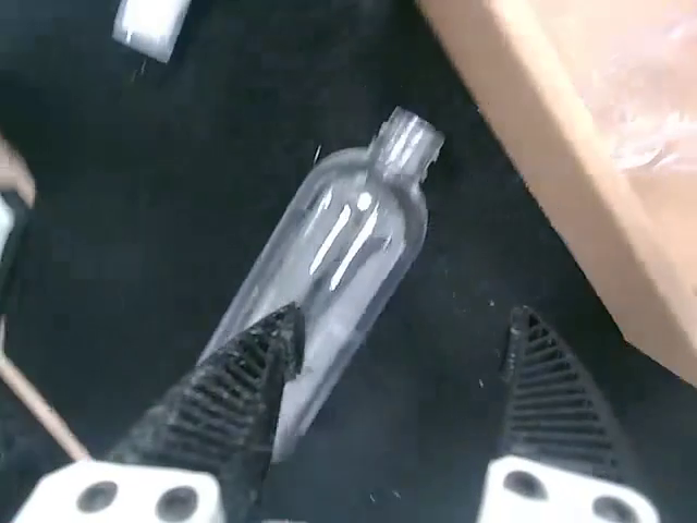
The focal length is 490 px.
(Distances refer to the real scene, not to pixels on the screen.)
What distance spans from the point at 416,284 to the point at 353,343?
1.27 inches

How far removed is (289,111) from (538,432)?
127mm

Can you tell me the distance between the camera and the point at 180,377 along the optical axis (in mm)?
189

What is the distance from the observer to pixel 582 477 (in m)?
0.077

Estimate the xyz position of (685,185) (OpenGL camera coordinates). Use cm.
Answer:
(11.9, 2.5, -17.2)

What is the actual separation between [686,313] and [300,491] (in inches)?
5.89

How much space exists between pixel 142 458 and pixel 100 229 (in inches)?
4.59

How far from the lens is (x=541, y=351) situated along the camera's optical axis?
110 millimetres

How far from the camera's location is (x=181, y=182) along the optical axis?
174 millimetres

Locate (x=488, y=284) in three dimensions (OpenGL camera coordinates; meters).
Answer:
(0.054, -0.010, -0.182)

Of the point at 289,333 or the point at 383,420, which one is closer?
the point at 289,333

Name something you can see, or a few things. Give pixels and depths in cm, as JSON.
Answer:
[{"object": "bottle", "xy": [339, 251], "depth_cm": 17.5}]

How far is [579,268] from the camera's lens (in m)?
0.182

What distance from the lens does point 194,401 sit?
0.096 m

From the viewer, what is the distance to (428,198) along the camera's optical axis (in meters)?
0.176

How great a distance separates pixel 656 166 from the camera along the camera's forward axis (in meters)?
0.171
